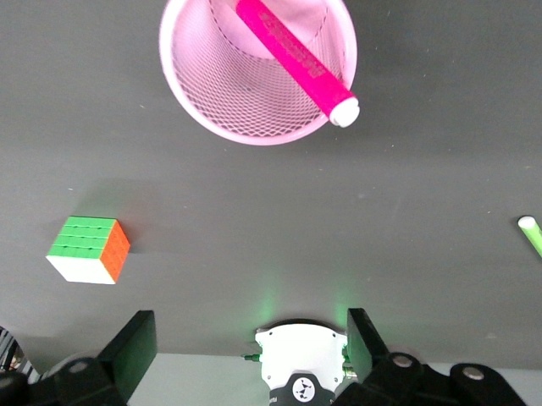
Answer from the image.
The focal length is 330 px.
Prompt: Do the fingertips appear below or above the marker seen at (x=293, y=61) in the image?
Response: Below

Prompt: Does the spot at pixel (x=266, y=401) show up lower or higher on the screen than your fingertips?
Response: Lower

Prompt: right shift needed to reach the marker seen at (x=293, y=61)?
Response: Yes

